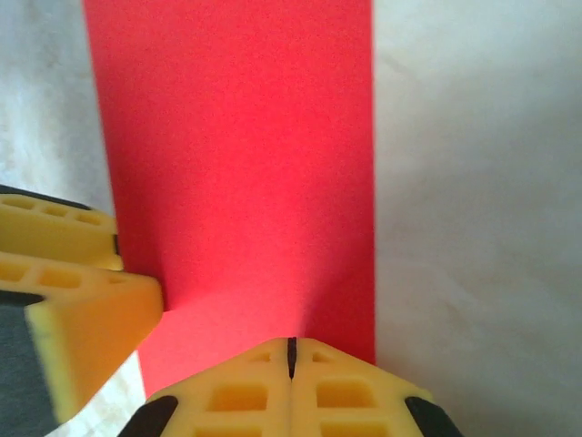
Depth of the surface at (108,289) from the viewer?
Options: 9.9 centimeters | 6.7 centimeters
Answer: 9.9 centimeters
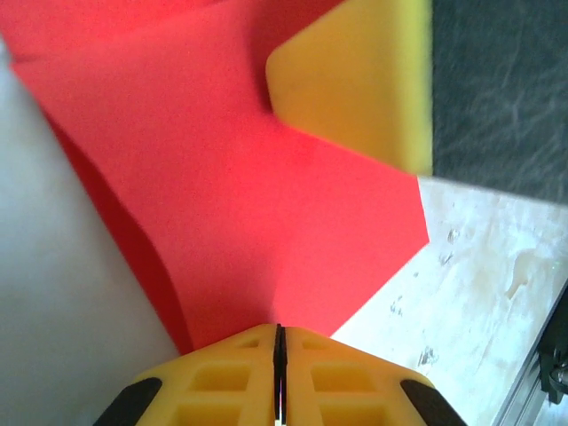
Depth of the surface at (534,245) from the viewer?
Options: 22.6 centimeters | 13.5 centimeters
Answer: 22.6 centimeters
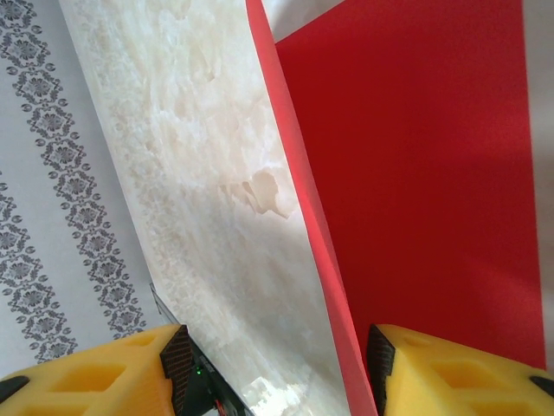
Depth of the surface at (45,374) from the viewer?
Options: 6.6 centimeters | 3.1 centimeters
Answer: 6.6 centimeters
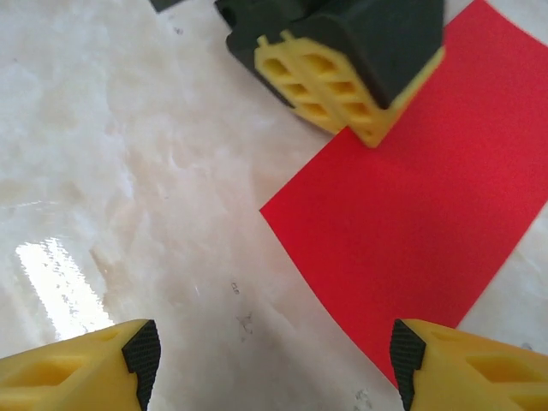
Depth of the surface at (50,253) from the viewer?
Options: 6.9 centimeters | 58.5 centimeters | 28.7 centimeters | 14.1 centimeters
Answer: 14.1 centimeters
